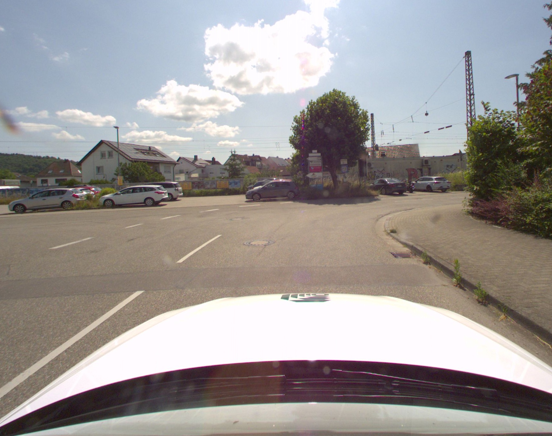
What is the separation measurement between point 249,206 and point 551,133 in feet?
52.5

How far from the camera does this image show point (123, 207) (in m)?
21.2

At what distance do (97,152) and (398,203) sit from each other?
57.0 m

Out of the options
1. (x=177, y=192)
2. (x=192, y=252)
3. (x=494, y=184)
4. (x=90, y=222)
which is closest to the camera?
(x=192, y=252)

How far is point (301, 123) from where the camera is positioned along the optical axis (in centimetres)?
2526

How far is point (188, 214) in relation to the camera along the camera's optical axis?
16.8 meters

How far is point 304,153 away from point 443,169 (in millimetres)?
18149

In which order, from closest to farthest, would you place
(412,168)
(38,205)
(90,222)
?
1. (90,222)
2. (38,205)
3. (412,168)

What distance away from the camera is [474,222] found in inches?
331

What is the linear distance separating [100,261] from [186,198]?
74.0 feet

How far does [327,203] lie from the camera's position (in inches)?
772

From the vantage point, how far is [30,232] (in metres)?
12.8

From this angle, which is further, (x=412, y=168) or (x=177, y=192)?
(x=412, y=168)

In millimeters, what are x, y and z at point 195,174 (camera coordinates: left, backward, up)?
(20089, -75279, 10985)

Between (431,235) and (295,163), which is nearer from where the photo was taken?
(431,235)

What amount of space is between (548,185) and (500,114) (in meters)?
4.69

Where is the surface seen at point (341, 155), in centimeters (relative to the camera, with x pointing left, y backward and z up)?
(-535, -2300, 500)

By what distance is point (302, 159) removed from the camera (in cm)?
2560

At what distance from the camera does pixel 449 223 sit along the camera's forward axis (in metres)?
8.84

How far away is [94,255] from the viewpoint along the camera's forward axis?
7.72 metres

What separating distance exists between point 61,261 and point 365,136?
2100 cm

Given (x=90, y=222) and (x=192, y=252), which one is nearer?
(x=192, y=252)

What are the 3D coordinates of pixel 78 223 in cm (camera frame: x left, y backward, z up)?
(931, -1498, -18)
